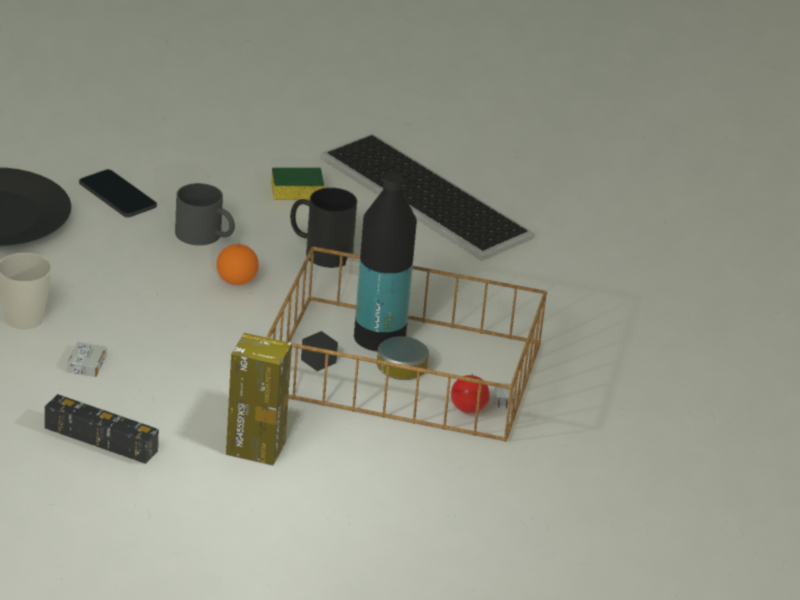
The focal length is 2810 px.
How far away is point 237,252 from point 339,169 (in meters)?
0.443

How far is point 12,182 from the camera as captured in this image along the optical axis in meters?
5.015

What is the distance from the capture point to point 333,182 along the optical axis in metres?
5.122

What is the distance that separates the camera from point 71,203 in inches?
196.49

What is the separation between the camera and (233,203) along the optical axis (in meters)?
5.033

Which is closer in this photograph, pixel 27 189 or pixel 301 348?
pixel 301 348

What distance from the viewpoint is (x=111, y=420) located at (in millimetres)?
4374

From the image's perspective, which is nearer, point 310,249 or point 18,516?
point 18,516

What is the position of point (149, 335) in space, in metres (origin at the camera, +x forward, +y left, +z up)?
(4.660, 0.416, -0.059)

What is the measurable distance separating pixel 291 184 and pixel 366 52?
600 millimetres

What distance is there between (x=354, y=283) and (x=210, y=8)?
1036mm

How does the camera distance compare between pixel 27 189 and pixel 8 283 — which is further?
pixel 27 189

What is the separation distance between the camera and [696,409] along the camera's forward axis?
181.14 inches

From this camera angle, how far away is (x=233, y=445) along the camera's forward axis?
438.2 cm

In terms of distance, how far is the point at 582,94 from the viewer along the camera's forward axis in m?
5.476

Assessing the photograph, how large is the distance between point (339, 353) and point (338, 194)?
50.0 cm

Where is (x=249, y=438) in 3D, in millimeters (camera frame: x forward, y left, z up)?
(4366, 234, -215)
